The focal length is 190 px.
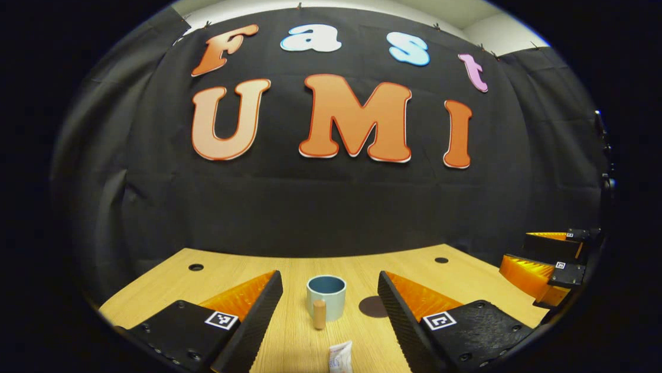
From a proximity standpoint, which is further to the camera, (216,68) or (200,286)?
(216,68)

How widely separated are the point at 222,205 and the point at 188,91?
2.017ft

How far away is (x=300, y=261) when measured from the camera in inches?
26.75

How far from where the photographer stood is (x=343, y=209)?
2.279 ft

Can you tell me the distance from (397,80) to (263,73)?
53.6 centimetres

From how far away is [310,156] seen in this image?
0.649 m

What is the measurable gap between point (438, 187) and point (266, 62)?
92.4cm

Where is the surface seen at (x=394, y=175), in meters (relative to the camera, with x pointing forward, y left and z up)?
(0.686, -0.242, 0.046)

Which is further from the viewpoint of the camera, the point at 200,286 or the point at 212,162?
the point at 212,162

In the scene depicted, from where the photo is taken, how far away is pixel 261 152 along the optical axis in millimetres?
633

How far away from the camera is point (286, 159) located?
0.645 metres

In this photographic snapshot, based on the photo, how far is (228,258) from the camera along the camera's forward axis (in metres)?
0.632

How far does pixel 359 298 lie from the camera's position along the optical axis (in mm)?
438

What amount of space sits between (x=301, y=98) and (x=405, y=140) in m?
0.428

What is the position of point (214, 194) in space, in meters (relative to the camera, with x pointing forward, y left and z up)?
(0.645, 0.462, -0.033)

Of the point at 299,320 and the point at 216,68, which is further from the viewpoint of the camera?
the point at 216,68

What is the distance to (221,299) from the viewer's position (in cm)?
8.0
